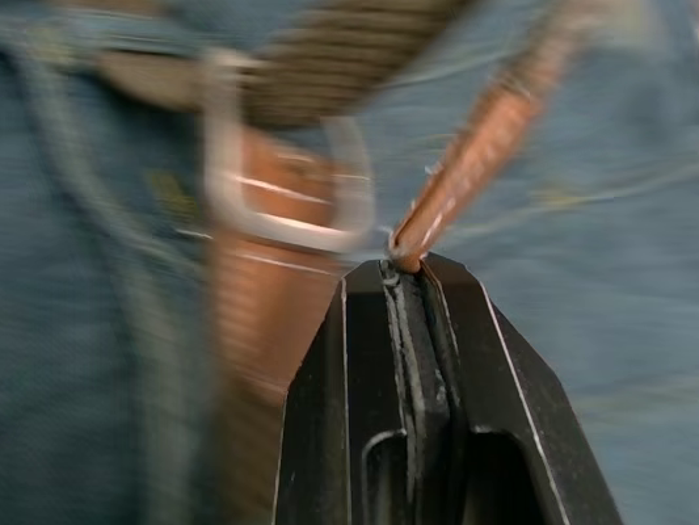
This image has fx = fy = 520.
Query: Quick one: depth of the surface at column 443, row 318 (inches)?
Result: 2.7 inches
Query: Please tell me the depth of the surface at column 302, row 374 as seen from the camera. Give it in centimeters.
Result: 6.6 centimeters
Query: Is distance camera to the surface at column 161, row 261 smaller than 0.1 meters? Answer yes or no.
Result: no
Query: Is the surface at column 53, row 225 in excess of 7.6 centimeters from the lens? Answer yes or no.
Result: yes
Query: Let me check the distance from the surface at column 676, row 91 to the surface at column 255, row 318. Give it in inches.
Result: 11.5 inches
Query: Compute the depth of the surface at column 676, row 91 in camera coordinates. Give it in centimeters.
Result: 29.2 centimeters
